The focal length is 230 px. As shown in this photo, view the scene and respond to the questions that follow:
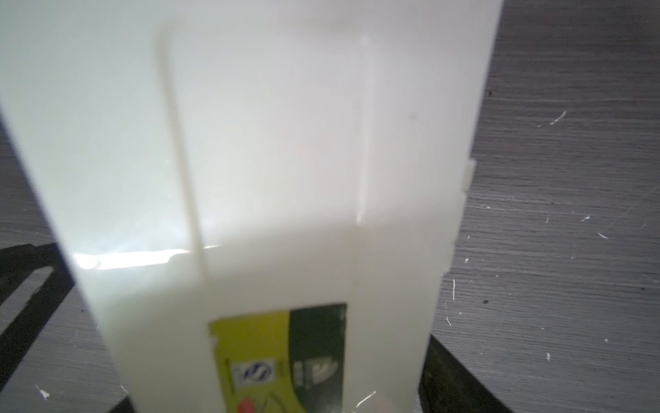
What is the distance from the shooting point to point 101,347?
23.8 centimetres

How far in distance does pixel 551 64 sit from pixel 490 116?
46mm

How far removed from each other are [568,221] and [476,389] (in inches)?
6.95

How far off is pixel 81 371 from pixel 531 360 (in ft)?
1.429

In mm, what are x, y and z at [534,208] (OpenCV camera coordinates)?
(155, 0, 169)

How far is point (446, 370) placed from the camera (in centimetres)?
7.3

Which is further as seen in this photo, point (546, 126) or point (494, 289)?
point (494, 289)

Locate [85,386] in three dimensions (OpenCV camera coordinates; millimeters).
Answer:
(-259, 182, 251)

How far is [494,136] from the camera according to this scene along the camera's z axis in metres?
0.165

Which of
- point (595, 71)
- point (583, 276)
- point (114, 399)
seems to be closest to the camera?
point (595, 71)

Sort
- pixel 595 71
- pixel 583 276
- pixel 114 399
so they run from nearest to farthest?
pixel 595 71
pixel 583 276
pixel 114 399

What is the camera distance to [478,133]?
165 mm

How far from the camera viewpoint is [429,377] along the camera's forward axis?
7.8 cm

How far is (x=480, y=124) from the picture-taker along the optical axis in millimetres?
164

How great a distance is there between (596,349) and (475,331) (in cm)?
8.9

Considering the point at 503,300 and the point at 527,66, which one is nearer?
the point at 527,66

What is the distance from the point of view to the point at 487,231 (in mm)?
175

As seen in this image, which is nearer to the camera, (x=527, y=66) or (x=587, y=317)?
(x=527, y=66)

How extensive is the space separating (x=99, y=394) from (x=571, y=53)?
1.654 ft

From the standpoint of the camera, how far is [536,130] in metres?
0.161

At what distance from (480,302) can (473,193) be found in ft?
0.269

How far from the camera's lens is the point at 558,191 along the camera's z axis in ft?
0.543

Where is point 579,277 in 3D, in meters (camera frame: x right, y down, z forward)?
(0.192, 0.049, 0.173)
